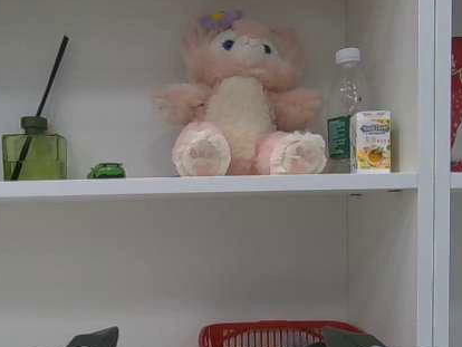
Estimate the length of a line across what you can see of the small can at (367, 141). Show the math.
True size ~ 4.5 cm
Endpoints: (352, 141), (390, 141)
Size in pixels = 390 - 352 = 38 px
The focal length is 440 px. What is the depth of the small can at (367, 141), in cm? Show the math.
Distance = focal length * true size / size in pixels = 440 * 4.5 / 38 = 52.1 cm
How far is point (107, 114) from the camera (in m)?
0.72
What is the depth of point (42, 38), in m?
0.71
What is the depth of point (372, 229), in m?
0.64
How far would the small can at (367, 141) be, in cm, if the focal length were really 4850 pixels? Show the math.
Distance = focal length * true size / size in pixels = 4850 * 4.5 / 38 = 574.3 cm
